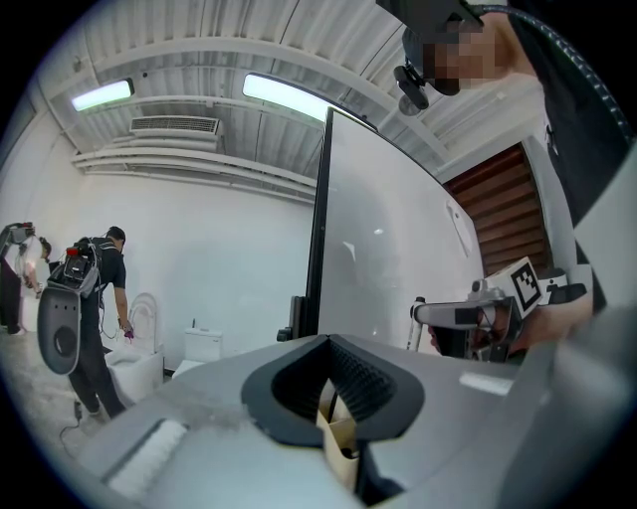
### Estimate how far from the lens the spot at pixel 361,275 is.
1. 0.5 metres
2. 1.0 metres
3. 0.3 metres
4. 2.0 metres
3.

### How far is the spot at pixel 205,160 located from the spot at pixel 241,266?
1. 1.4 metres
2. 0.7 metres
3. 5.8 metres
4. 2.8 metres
1.

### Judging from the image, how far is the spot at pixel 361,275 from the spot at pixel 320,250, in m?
0.1 metres

